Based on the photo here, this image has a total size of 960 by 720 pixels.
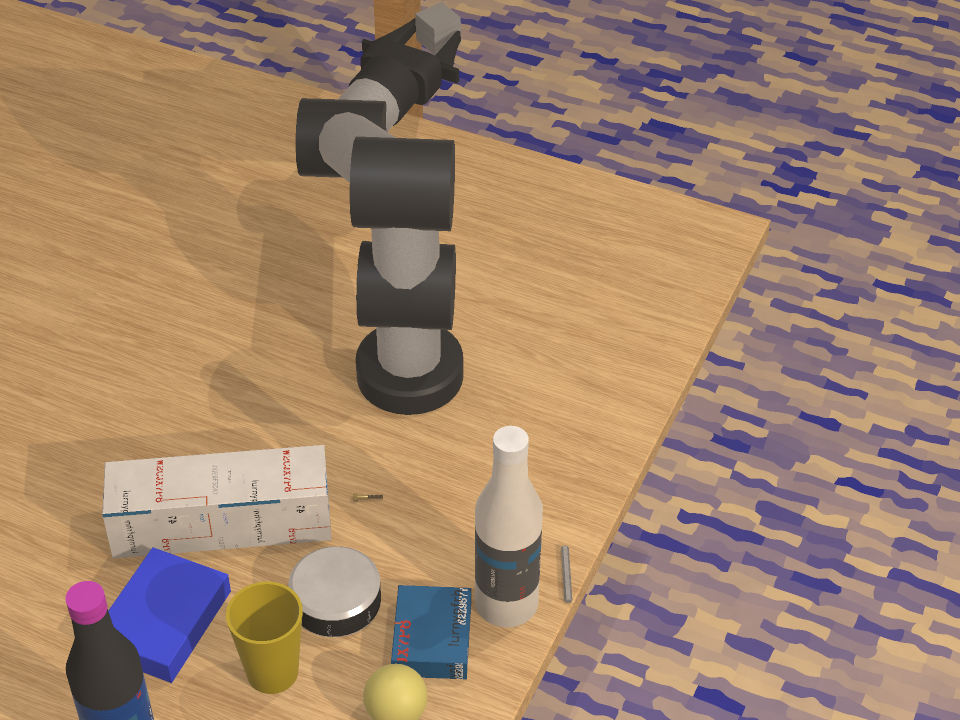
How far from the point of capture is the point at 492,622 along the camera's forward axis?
164.2 centimetres

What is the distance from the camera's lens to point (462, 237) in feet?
6.618

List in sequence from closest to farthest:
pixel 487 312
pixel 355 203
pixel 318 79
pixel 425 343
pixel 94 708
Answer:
pixel 94 708
pixel 355 203
pixel 425 343
pixel 487 312
pixel 318 79

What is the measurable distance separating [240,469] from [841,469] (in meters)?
1.344

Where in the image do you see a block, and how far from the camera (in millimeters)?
[436, 26], 2063 millimeters

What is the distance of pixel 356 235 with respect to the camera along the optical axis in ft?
6.623

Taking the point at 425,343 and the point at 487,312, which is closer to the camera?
the point at 425,343

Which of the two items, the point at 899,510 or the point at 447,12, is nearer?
the point at 447,12

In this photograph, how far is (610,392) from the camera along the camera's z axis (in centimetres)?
185.0

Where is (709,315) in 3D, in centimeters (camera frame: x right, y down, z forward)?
(25.1, -4.9, 193.1)

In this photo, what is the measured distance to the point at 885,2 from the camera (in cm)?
364.5

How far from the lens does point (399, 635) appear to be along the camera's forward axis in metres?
1.603

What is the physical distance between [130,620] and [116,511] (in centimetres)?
10.5

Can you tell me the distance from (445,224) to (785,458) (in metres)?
1.273

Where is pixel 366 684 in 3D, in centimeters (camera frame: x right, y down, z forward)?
(-10.0, 28.5, 155.0)

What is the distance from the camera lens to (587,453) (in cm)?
179.1

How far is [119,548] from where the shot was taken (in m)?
1.685

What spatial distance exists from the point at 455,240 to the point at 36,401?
0.502 meters
